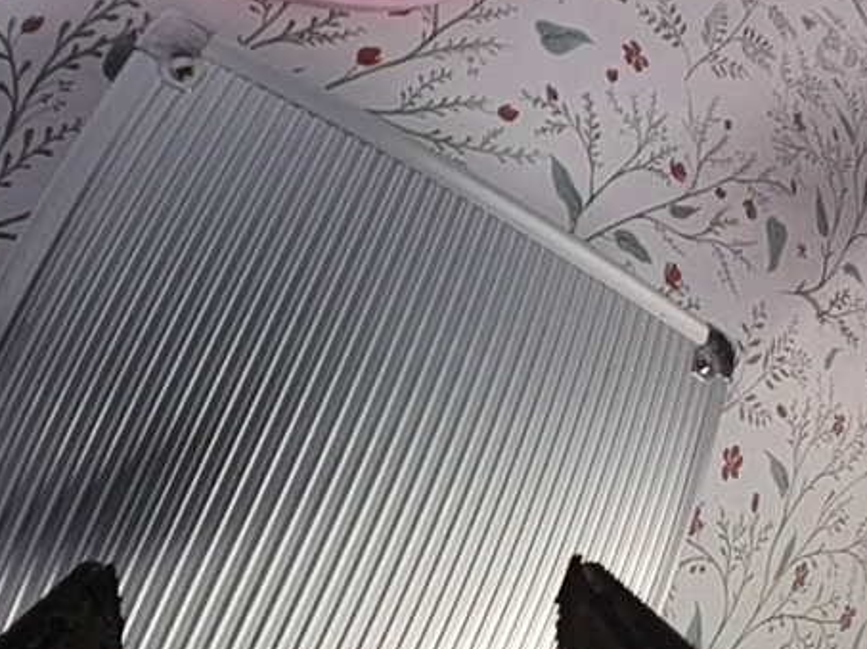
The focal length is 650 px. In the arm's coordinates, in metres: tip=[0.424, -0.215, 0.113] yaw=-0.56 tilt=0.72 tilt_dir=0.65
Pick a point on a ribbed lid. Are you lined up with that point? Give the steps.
Ribbed lid: pixel (307, 433)
Going straight down, the gripper lands at: (280, 546)
Gap right in the picture ≈ 0.006 m
Gap up in the picture ≈ 0.026 m
Picture right, in the arm's axes = (cos(yaw), sin(yaw)) = (cos(-0.56), sin(-0.56)) = (0.847, -0.531)
Picture up, in the arm's axes = (-sin(yaw), cos(yaw)) = (0.531, 0.847)
Move = gap right · picture right + gap up · picture up = 0.006 · (0.847, -0.531) + 0.026 · (0.531, 0.847) = (0.019, 0.019) m
New position = tip + move = (0.424, -0.215) + (0.019, 0.019) = (0.443, -0.196) m
Distance to move = √(0.019² + 0.019²) = 0.027 m
Lined up (within 0.02 m)? 0.027 ≥ 0.02, so no
